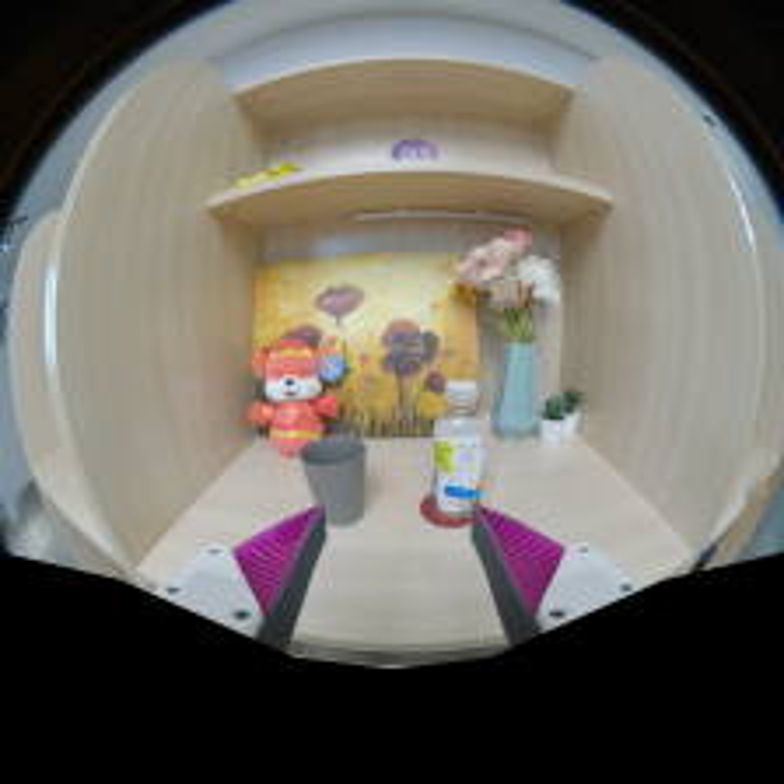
Tell me if the grey cup would slide into a 5.8 inches opening without touching the sides. Yes or no? Answer: yes
Which one's further back, the grey cup or the dark red coaster? Answer: the dark red coaster
